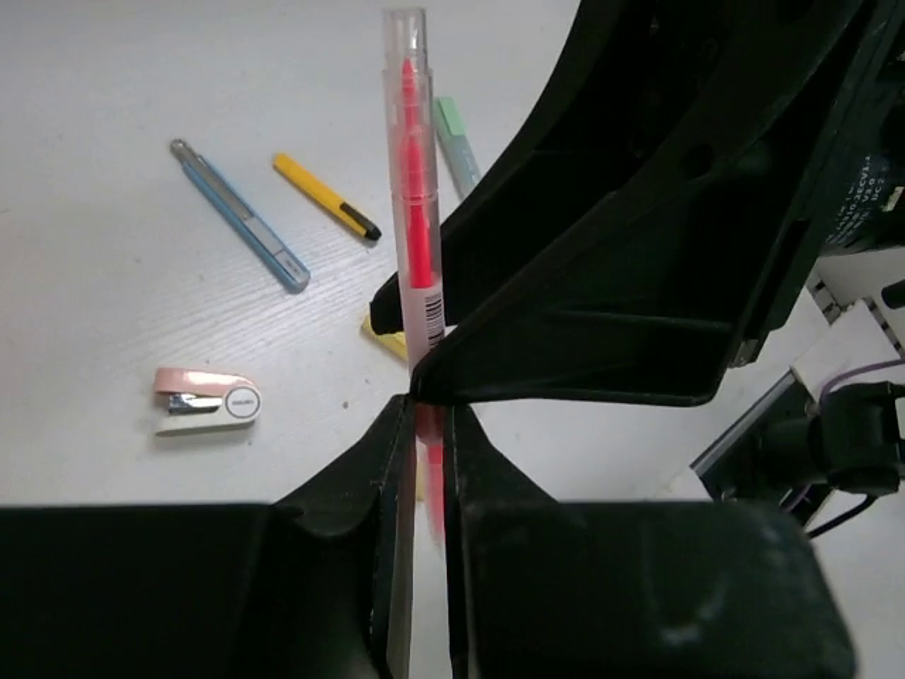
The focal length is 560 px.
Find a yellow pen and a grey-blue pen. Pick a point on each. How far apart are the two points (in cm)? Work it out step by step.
Yellow pen: at (300, 177), depth ~ 43.4 cm
Grey-blue pen: at (259, 236), depth ~ 40.4 cm
Difference in the image plane ~ 5.7 cm
Depth difference = 43.4 - 40.4 = 3.0 cm
Distance = sqrt(difference in the image plane**2 + depth difference**2) = sqrt(5.7**2 + 3.0**2) = 6.4 cm
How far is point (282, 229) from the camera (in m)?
0.422
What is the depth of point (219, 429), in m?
0.353
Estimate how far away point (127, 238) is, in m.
0.376
